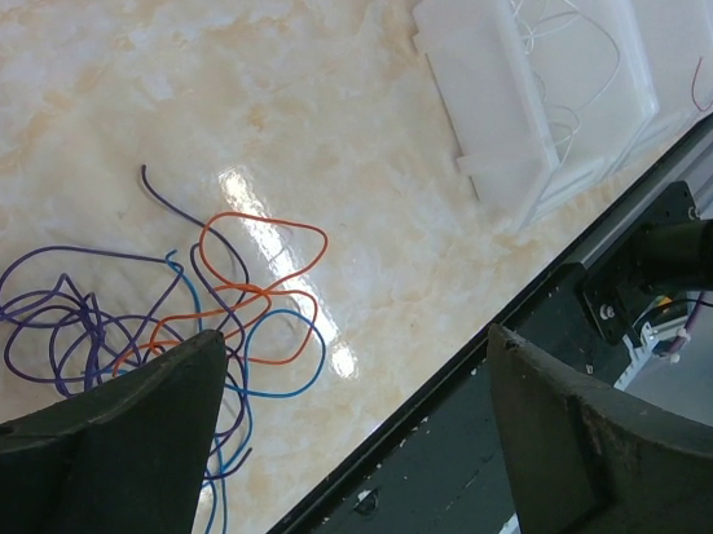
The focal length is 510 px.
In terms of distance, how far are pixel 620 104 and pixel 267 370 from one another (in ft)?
1.025

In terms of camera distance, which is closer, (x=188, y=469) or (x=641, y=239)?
(x=188, y=469)

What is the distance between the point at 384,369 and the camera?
13.30 inches

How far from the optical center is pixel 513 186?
34.2 centimetres

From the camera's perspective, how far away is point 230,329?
0.286 meters

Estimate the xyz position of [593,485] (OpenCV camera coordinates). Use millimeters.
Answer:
(38, 35, 81)

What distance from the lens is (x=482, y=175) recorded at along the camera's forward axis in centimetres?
36.5

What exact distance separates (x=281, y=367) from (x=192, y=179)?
0.120 m

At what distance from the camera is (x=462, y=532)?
35.8 cm

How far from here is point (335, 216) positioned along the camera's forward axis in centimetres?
32.2

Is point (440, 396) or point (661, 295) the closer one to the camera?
point (440, 396)

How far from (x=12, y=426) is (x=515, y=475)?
10.5 cm

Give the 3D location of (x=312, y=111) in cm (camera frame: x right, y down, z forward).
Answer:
(-2.7, -9.7, 31.6)

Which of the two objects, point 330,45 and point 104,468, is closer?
point 104,468

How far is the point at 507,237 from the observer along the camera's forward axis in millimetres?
398

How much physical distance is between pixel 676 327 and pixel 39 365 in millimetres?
539

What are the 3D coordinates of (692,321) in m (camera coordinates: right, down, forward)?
(0.345, 0.056, 0.515)

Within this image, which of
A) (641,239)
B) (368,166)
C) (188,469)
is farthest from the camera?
(641,239)

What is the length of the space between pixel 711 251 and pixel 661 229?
52mm

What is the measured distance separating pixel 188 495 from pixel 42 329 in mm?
169

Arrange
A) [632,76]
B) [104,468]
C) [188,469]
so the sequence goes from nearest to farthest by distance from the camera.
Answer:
[104,468]
[188,469]
[632,76]

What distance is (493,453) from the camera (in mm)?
376

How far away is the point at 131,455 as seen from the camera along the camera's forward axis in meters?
0.087
